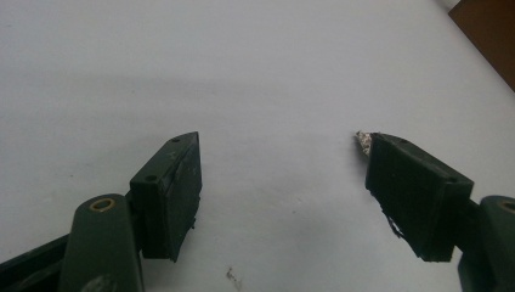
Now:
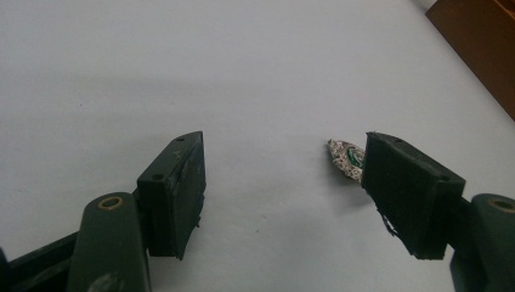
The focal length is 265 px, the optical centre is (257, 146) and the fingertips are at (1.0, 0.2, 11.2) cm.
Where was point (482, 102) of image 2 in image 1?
[506, 102]
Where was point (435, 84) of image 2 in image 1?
[457, 83]
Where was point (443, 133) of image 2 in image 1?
[465, 132]
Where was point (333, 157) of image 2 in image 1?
[362, 147]
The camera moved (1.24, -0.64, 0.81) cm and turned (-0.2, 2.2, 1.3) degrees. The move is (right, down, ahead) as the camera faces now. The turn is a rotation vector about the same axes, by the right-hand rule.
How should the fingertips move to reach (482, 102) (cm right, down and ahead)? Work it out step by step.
Match in image 1: (506, 102)
Lens distortion: small
With the camera's turn undone = (506, 102) rotated by (0.2, -2.2, -1.3) degrees = (487, 97)
Shift in x = 487 − 482 = 5 px, too small to triangulate
Depth by eye ≈ 25.6 cm
Right of the camera ≈ 22.1 cm
Down from the camera ≈ -4.2 cm
From the fingertips = (right, down, depth) − fingertips = (22.1, -4.2, 25.6) − (1.0, 0.2, 11.2) = (21.1, -4.4, 14.4) cm
If I closed now, would that point be between the fingertips? no
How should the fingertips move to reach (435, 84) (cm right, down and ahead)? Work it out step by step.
Match in image 1: (457, 83)
Lens distortion: small
With the camera's turn undone = (457, 83) rotated by (0.2, -2.2, -1.3) degrees = (440, 79)
Shift in x = 440 − 435 = 5 px, too small to triangulate
Depth by eye ≈ 24.1 cm
Right of the camera ≈ 16.4 cm
Down from the camera ≈ -5.7 cm
From the fingertips = (right, down, depth) − fingertips = (16.4, -5.7, 24.1) − (1.0, 0.2, 11.2) = (15.4, -5.9, 12.9) cm
If I closed now, would that point be between the fingertips? no
